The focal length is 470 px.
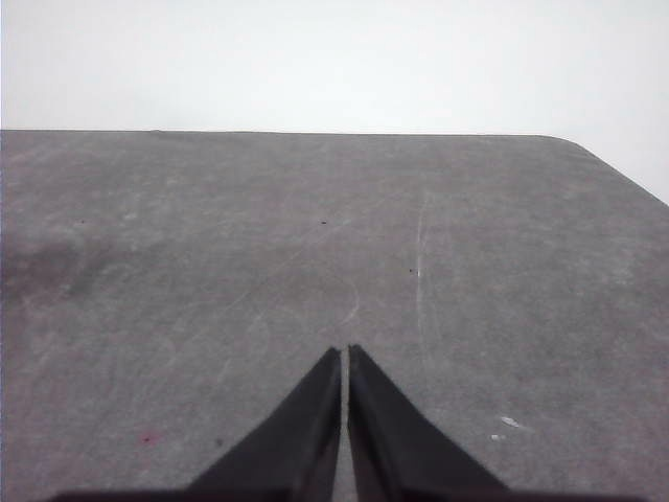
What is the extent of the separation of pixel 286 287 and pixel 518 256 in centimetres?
20.5

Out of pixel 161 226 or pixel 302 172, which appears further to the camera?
pixel 302 172

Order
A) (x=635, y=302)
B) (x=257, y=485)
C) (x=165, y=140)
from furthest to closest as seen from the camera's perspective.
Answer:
(x=165, y=140) → (x=635, y=302) → (x=257, y=485)

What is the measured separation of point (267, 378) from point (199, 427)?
0.048 m

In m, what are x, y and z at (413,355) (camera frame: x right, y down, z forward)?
(0.045, 0.068, 0.305)

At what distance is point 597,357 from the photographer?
0.308 metres

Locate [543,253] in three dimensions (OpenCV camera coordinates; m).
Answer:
(0.176, 0.003, 0.419)

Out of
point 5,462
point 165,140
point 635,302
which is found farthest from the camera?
point 165,140

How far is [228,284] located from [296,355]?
0.096 metres

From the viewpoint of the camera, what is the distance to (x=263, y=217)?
46.6 centimetres

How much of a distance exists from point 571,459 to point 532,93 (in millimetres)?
569

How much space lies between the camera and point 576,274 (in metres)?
0.391

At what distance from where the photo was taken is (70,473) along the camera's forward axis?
22.8 centimetres

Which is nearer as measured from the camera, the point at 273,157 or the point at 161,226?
the point at 161,226

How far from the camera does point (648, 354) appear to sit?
31.2 centimetres

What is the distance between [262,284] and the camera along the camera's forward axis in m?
0.368

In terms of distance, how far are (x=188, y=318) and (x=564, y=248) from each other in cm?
32.7

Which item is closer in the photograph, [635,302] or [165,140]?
[635,302]

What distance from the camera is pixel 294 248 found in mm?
417

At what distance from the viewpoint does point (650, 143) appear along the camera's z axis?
72.0cm

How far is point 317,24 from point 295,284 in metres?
0.417

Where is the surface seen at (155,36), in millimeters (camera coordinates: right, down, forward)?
(-250, -284, 632)

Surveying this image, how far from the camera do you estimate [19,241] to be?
414 mm
